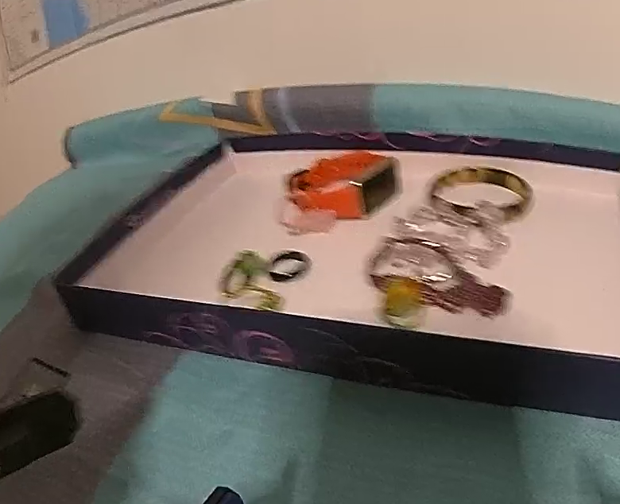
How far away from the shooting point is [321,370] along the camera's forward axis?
18.7cm

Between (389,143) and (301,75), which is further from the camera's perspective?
(301,75)

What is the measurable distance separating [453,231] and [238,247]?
0.123 meters

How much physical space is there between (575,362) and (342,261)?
0.139 metres

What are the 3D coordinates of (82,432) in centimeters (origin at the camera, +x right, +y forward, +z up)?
(-10.8, 19.4, -7.3)

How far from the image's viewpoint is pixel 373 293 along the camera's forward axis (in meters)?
0.224

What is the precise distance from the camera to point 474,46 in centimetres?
34.3

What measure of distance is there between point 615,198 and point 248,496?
0.268 metres

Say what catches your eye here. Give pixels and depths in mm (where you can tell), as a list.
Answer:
- yellow-black bangle (481, 189)
- silver chain (455, 234)
- purple bracelet (461, 290)
- yellow bead (403, 301): 203 mm
- orange watch (342, 187)
- green bead (256, 268): 254 mm

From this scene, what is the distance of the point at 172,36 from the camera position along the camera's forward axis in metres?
0.473

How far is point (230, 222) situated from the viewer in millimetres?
315

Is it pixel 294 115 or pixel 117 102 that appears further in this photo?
pixel 117 102

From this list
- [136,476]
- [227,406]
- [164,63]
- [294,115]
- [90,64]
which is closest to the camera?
[136,476]

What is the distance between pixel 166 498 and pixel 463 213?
198 mm

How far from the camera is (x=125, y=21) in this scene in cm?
48.9

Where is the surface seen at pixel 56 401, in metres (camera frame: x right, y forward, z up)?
(-0.082, 0.134, -0.040)

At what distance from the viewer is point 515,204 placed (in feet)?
0.828

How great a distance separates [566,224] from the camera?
246 millimetres
